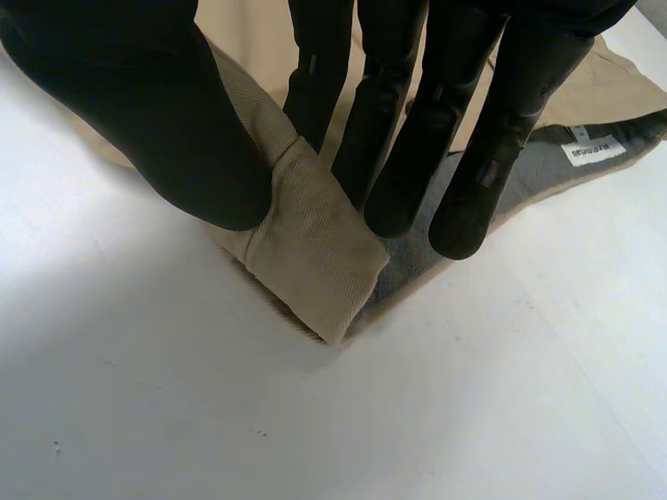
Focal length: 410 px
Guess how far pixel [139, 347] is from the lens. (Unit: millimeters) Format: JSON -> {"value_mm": 119}
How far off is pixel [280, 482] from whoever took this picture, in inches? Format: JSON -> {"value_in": 4.7}
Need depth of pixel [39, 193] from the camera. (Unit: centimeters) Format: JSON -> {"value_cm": 12.8}
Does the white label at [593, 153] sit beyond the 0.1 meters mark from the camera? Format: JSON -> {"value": true}
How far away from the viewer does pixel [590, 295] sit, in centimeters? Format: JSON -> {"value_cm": 21.3}
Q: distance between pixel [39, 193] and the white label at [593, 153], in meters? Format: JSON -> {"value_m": 0.315}
